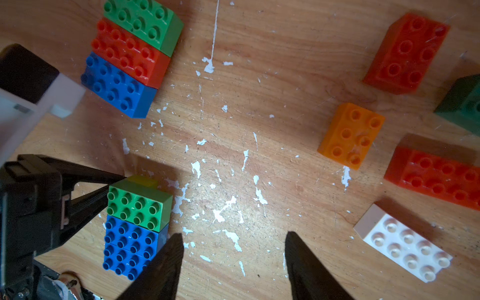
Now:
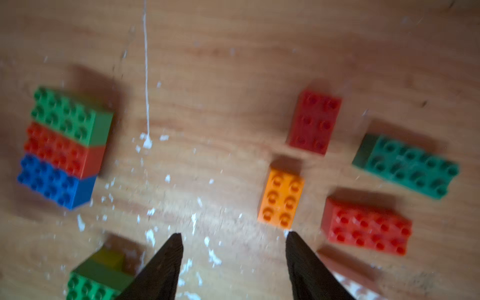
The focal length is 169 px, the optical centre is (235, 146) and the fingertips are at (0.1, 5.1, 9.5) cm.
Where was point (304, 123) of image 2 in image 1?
[400, 51]
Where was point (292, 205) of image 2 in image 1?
[368, 142]
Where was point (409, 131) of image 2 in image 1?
out of view
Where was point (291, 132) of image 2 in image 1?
[376, 65]
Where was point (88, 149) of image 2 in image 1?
[158, 54]
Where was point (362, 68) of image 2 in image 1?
out of view
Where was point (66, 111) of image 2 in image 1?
[142, 6]
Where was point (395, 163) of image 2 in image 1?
out of view
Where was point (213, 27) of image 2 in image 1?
out of view
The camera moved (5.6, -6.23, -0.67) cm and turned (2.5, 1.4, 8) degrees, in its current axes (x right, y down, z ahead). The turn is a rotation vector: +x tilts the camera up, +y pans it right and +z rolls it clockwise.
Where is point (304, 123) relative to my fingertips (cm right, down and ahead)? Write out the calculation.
Match in image 1: (400, 51)
Lens distortion: small
With the camera's turn undone = (400, 51) rotated by (-2.5, -1.4, -8) degrees = (375, 42)
Parallax in y = 42 − 123 = -81 px
Pixels from centre = 42 − 146 = -104 px
Depth = (focal length × move down − pixels from centre × move ahead) / parallax = (169 × (-6.23) − (-104) × (-0.67)) / (-81) = (-1052.87 − 69.68) / (-81) = -1122.55 / (-81) = 13.9 cm
Right of the camera = (x − centre x) × depth / focal length = (304 − 235) × 13.9 / 169 = 5.7 cm
Down from the camera = (y − centre y) × depth / focal length = (123 − 146) × 13.9 / 169 = -1.9 cm
From the fingertips = (right, down, depth) − fingertips = (5.7, -1.9, 13.9) − (0.1, 5.1, 9.5) = (5.6, -7.0, 4.4) cm
Between the fingers? no
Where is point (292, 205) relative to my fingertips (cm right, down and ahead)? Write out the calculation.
Match in image 1: (368, 142)
Lens distortion: small
With the camera's turn undone = (368, 142) rotated by (-2.5, -1.4, -8) degrees = (360, 132)
Parallax in y = 132 − 205 = -73 px
Pixels from centre = 132 − 146 = -14 px
Depth = (focal length × move down − pixels from centre × move ahead) / parallax = (169 × (-6.23) − (-14) × (-0.67)) / (-73) = (-1052.87 − 9.38) / (-73) = -1062.25 / (-73) = 14.6 cm
Right of the camera ≈ 5.0 cm
Down from the camera ≈ 4.7 cm
From the fingertips = (right, down, depth) − fingertips = (5.0, 4.7, 14.6) − (0.1, 5.1, 9.5) = (4.9, -0.4, 5.1) cm
Between the fingers? no
